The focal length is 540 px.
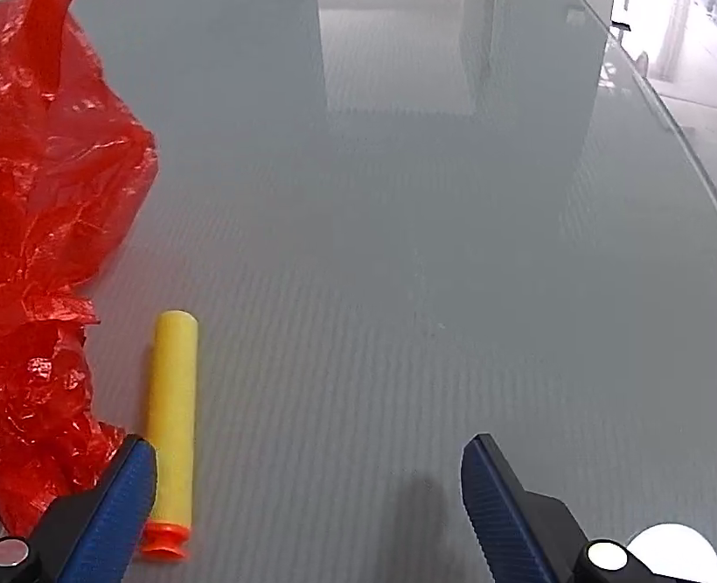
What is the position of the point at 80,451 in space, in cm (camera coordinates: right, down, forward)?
(-6.2, 3.6, 10.6)

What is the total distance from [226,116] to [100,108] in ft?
0.342

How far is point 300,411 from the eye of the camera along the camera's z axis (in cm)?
14.4

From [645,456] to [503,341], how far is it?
0.055 meters

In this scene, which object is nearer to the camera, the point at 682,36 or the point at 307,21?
the point at 307,21

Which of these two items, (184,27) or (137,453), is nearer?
(137,453)

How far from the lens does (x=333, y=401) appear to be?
146mm

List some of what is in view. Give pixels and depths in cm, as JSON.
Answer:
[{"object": "crumpled red plastic bag", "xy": [9, 214], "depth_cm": 11.9}]

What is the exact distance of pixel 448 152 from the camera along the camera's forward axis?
0.221 metres

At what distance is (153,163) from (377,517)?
0.430 feet

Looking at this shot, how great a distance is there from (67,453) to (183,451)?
0.099 feet

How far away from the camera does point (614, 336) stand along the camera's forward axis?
157 millimetres

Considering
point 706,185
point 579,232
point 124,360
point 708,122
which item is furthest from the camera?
point 708,122

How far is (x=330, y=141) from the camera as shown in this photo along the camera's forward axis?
228 millimetres

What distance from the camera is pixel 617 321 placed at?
0.529 feet

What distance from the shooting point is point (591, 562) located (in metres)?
0.069

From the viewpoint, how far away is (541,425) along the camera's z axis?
0.457 ft

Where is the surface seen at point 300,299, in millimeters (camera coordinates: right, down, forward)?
(-18, 3, 170)
